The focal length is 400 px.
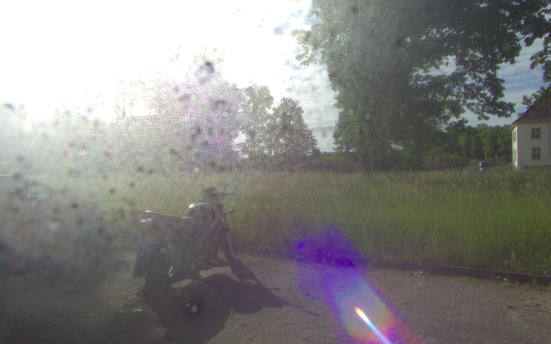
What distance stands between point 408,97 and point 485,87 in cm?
727

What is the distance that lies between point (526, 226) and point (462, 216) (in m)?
0.90

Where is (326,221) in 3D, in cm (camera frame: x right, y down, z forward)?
(89, 84, 710)

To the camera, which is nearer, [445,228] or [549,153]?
[445,228]

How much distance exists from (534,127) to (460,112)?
207ft

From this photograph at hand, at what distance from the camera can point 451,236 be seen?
635cm

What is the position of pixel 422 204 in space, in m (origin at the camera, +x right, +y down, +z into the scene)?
(2.53, 0.54, 7.05)

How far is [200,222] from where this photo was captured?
5.48m

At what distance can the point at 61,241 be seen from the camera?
27.3 ft

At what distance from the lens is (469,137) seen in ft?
91.0

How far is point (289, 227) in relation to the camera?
731cm

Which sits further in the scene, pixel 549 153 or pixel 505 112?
pixel 549 153

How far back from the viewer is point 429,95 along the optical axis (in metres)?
25.1

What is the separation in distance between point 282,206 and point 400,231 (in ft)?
7.20

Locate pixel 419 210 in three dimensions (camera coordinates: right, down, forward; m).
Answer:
(2.57, 0.66, 7.29)

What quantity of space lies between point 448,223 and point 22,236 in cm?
735

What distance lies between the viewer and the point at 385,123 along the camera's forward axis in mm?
20849

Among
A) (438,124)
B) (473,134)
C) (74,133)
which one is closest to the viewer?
(438,124)

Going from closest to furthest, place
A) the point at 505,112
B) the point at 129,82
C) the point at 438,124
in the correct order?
the point at 438,124, the point at 505,112, the point at 129,82

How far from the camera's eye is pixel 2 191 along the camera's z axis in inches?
266

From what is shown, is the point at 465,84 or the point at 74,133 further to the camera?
the point at 74,133

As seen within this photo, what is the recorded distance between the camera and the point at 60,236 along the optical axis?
7.79 m

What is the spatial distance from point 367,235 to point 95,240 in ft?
18.5
